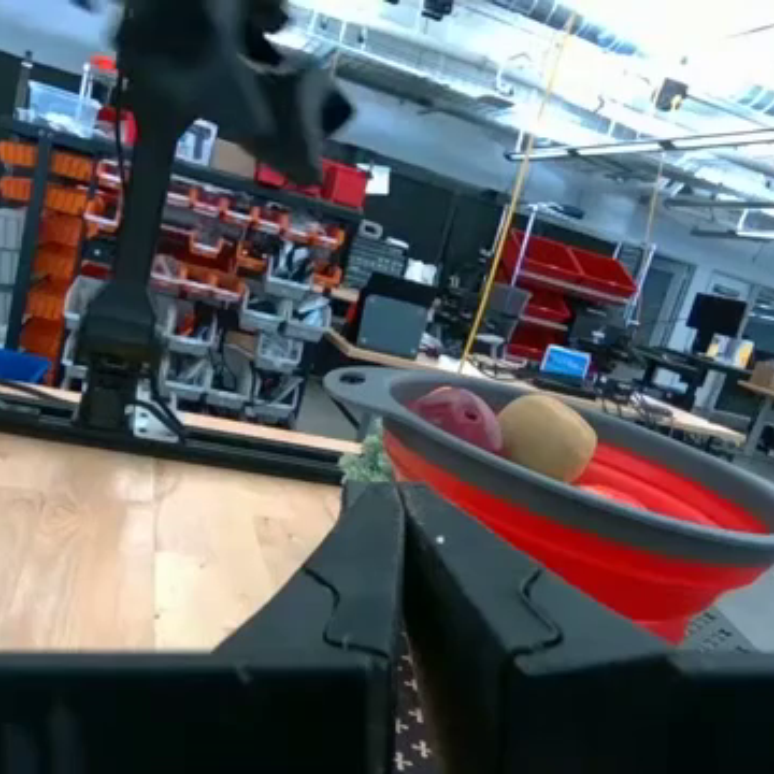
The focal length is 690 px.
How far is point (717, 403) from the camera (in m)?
5.653
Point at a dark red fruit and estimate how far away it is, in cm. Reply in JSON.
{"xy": [448, 407], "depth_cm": 29.7}
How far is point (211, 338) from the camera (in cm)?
243.3
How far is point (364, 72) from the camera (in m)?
5.271
